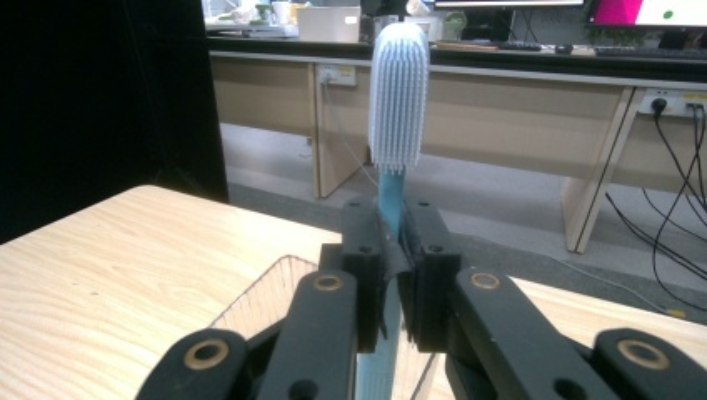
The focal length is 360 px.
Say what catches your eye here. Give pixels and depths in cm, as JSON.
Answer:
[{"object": "toothbrush", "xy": [397, 92], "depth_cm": 8.2}]

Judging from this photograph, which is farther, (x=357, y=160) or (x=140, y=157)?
(x=357, y=160)

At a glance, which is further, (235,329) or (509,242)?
(509,242)

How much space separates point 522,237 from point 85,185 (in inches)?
65.78

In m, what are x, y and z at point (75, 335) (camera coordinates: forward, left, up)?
(0.318, 0.245, -0.121)

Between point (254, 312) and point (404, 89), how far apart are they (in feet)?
0.578

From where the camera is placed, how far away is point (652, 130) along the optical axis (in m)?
1.141

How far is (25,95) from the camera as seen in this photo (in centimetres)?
101.6

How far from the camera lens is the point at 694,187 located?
3.750ft

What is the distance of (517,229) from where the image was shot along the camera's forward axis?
5.219ft

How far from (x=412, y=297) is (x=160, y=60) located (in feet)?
4.662

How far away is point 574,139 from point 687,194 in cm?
37.9

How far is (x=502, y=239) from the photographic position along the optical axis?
5.006ft

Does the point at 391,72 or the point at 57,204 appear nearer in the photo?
the point at 391,72

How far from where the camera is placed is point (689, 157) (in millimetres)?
1123

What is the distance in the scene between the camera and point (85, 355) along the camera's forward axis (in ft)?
0.983

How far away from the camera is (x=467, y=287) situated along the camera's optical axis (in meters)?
0.068

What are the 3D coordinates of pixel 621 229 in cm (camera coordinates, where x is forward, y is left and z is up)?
(158.2, -117.9, -13.0)
